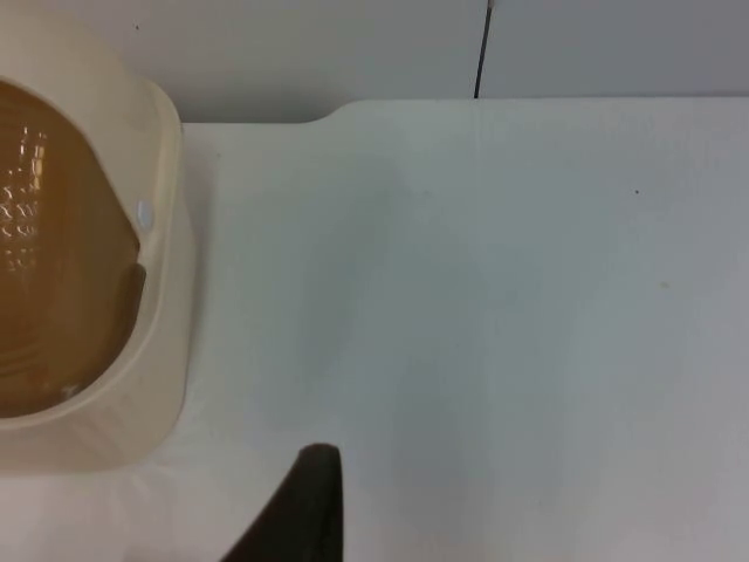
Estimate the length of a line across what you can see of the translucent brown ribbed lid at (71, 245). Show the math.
Physical size ≈ 13.9 cm
Edge pixels: (71, 124), (71, 395)
Size in pixels = 395 − 124 = 271 px
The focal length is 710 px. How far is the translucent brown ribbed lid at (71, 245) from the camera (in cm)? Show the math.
Distance from the camera = focal length × physical size / size in pixels = 710 × 13.9 / 271 = 36.4 cm
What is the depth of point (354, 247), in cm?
58.8
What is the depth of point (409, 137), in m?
0.652
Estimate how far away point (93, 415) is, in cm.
40.1
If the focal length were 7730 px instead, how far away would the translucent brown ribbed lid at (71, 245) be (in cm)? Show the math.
Distance from the camera = focal length × physical size / size in pixels = 7730 × 13.9 / 271 = 396.5 cm
